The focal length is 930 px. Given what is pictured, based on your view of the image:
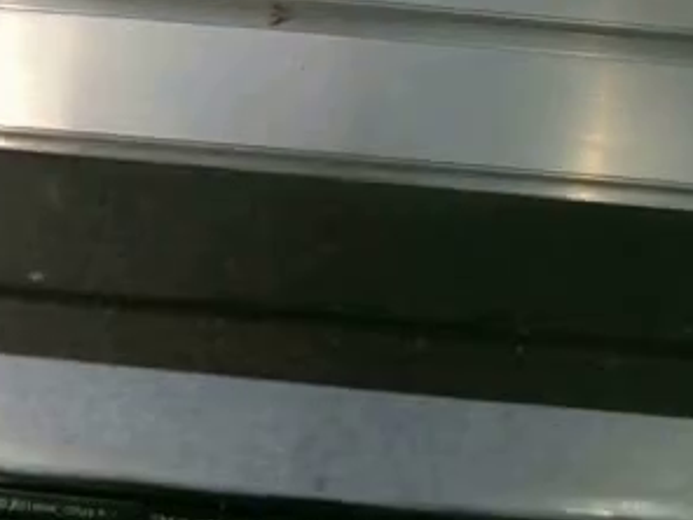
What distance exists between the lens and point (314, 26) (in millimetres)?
236

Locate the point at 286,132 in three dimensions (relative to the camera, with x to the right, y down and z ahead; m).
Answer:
(-0.015, -0.032, 0.229)

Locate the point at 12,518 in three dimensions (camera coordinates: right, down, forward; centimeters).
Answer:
(-7.1, 5.5, 19.1)

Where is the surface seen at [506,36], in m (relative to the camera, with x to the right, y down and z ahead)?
(0.040, -0.057, 0.242)

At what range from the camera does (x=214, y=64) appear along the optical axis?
0.752ft

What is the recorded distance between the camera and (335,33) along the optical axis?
236mm

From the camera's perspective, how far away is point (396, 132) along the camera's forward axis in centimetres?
23.2

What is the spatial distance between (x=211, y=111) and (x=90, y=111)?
30 millimetres

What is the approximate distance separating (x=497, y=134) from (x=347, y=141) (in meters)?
0.037

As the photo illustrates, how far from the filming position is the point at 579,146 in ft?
0.775

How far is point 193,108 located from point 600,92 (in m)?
0.102

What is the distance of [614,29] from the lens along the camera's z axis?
9.55 inches

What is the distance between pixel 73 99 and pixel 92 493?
9.5 cm

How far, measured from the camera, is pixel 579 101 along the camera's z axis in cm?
23.9

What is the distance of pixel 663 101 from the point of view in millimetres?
241

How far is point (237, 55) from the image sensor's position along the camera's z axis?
23.0 cm
